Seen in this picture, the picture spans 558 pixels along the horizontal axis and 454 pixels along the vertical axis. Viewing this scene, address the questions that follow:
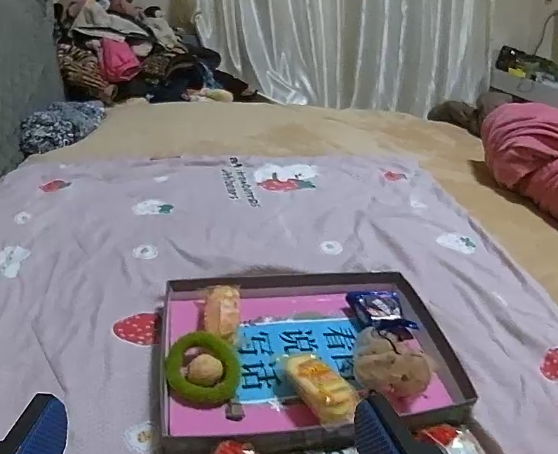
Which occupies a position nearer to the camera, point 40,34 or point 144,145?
point 144,145

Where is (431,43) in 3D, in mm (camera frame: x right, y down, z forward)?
(1097, -1301, 2739)

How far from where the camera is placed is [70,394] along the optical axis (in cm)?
36.4

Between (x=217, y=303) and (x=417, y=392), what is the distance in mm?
237

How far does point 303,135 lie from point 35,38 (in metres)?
0.99

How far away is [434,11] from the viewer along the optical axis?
2638 mm

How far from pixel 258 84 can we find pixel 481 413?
231.6cm

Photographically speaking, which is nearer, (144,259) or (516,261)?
(144,259)

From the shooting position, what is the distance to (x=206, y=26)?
2.37 m

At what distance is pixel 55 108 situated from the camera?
1323mm

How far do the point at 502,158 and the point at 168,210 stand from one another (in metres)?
0.80

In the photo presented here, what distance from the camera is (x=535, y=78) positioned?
2626mm

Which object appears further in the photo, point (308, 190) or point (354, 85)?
point (354, 85)

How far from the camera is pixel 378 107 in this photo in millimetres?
2835

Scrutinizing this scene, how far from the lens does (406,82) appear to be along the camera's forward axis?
2.82 metres

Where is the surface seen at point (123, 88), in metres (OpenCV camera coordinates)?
(-0.634, -0.602, 1.698)

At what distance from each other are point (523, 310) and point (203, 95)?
5.554 ft

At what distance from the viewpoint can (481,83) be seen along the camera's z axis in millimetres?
2944

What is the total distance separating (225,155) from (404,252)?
505 mm

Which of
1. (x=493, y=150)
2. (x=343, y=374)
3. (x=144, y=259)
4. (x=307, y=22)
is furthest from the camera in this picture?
(x=307, y=22)

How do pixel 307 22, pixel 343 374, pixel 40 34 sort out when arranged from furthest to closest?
pixel 307 22, pixel 40 34, pixel 343 374

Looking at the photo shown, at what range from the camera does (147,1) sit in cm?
233.1

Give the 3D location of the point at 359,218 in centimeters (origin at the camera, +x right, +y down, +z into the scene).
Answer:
(13.7, -1.5, 73.7)
